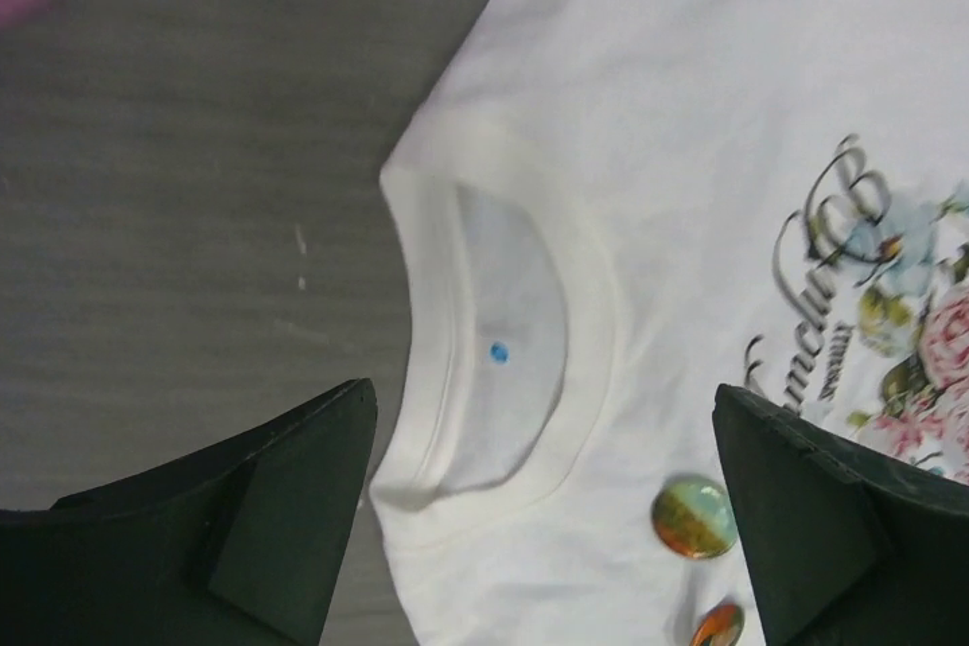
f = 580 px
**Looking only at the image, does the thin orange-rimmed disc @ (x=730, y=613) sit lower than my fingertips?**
Yes.

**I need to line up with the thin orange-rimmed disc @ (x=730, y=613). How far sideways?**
About 9.9 cm right, I think.

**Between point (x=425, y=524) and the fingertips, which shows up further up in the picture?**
In the picture, the fingertips appear further up.

